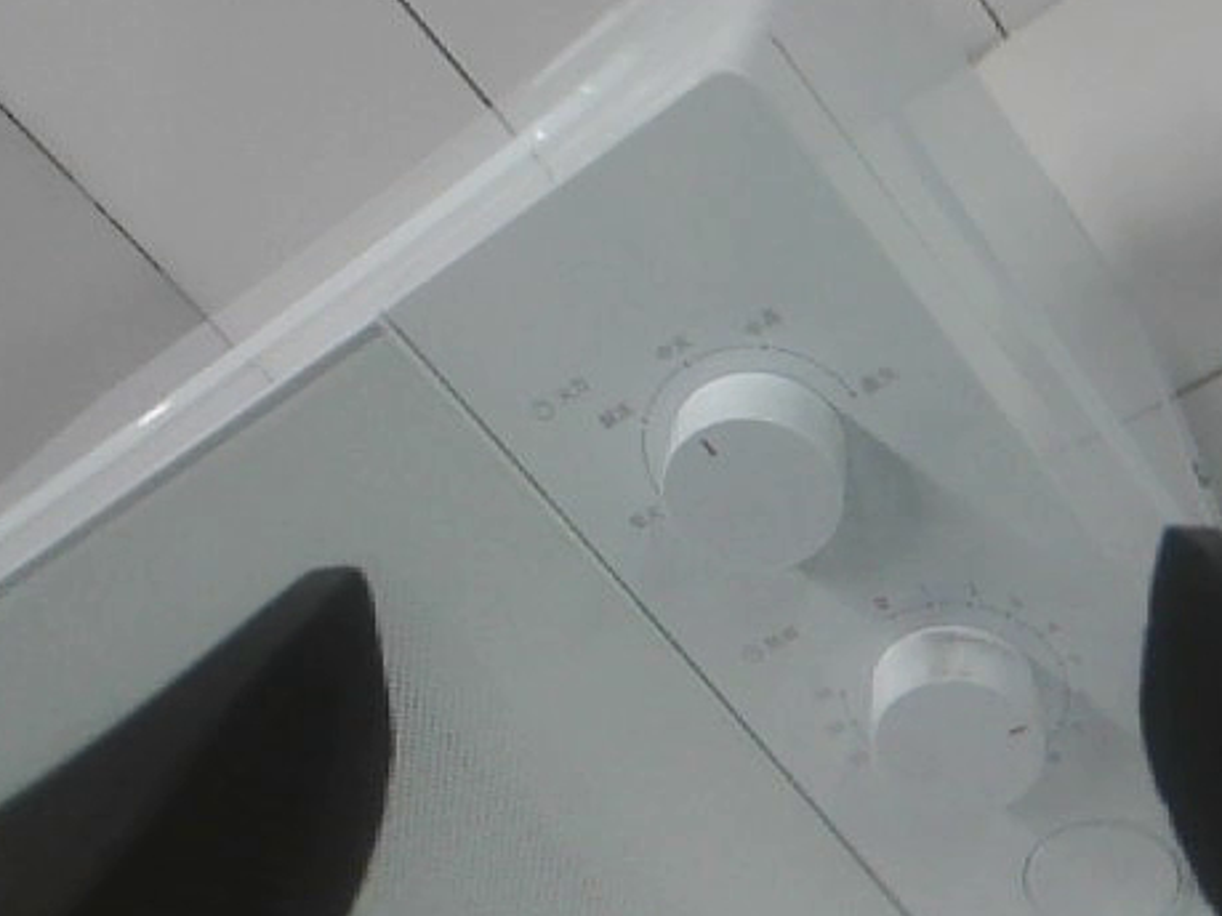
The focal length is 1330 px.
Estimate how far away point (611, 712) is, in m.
0.295
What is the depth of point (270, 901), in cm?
9.4
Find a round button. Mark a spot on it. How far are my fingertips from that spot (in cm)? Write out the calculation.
Where the fingertips would meet: pixel (731, 645), depth ≈ 12.0 cm
Round button: pixel (757, 459), depth ≈ 25.0 cm
Ahead = object depth − fingertip depth = 25.0 − 12.0 = 13.0 cm
Right of the fingertips ≈ 0.5 cm
Down from the fingertips ≈ -0.1 cm
Distance = √(ahead² + right² + down²) = √(13.0² + 0.5² + (-0.1)²) = 13.0 cm
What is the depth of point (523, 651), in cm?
28.8
